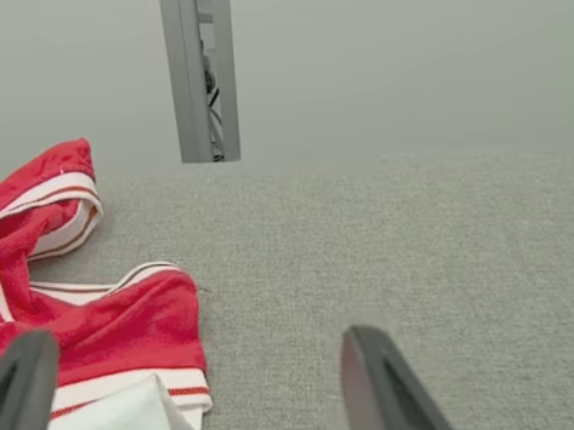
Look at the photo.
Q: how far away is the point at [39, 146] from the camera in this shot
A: ~753 mm.
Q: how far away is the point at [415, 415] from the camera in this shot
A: ~89 mm.
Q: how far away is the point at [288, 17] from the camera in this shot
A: ~721 mm.
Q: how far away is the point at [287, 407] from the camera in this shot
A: ~240 mm.
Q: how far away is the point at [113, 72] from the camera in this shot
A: ~725 mm.
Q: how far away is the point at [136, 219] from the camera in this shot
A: ~378 mm.
